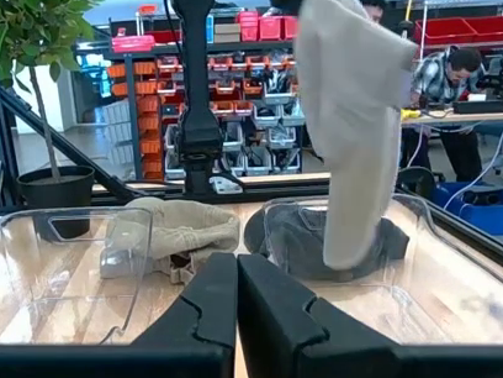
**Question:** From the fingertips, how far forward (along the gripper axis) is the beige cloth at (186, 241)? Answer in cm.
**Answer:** 32.9 centimetres

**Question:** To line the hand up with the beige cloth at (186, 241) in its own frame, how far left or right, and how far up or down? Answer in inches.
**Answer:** left: 1.0 inches, down: 6.4 inches

